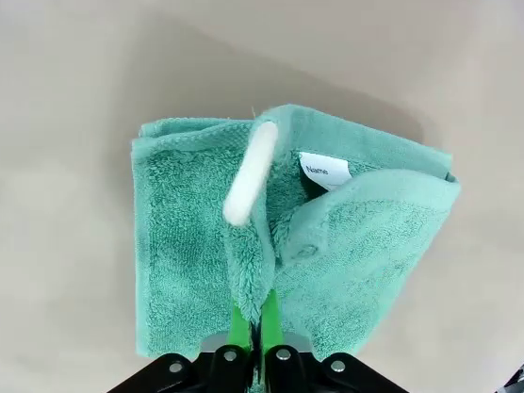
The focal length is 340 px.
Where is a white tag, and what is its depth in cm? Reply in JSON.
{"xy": [329, 171], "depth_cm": 16.2}
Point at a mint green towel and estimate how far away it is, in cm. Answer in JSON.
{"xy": [337, 252], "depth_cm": 17.4}
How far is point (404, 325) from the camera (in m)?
0.289
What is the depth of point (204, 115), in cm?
16.4
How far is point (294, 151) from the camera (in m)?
0.164
